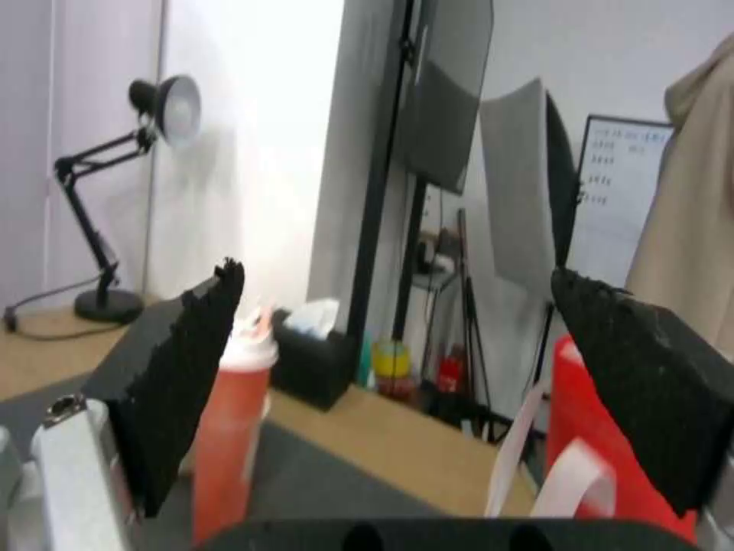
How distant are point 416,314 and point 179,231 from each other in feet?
3.854

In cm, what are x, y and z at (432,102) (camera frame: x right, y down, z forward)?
(14.2, -28.5, 82.3)

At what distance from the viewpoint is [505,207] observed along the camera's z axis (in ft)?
5.865

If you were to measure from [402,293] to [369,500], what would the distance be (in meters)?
0.985

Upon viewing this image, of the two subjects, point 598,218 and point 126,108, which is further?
point 598,218

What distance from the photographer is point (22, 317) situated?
2.583 ft

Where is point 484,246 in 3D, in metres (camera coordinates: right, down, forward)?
(0.906, -0.168, 2.896)

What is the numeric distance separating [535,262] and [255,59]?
130.7cm

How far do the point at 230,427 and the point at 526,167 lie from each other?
1495mm

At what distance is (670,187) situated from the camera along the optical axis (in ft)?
3.055

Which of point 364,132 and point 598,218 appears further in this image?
point 598,218

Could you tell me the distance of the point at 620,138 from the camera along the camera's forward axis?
7.043 feet

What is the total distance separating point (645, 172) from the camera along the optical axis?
2.127 metres

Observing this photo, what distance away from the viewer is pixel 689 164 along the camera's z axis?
2.954 feet

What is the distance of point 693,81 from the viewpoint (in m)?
0.922

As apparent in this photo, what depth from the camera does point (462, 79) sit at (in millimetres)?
1136

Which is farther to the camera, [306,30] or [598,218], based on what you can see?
[598,218]

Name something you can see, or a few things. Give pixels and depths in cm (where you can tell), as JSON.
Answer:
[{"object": "white lid", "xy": [249, 353], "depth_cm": 39.7}, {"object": "takeout bag", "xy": [588, 414]}]
